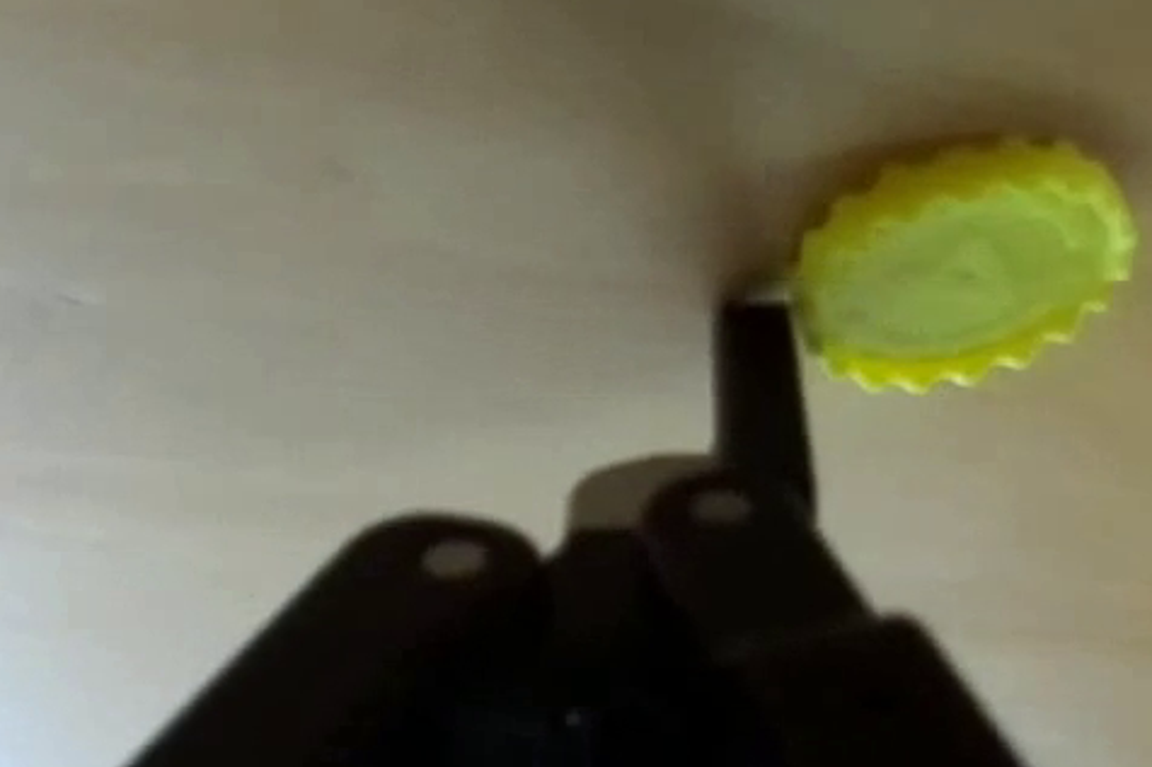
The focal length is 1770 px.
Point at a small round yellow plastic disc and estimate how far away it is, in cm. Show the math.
Pixel: (962, 260)
Endpoints: (799, 321), (1125, 206)
Size in pixels = √((1125 - 799)² + (321 - 206)²) = 346 px
True size ≈ 3.0 cm
Distance from the camera = focal length × true size / size in pixels = 1770 × 3.0 / 346 = 15.3 cm
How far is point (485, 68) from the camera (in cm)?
13.2
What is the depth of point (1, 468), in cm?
15.9
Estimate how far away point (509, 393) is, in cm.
16.7
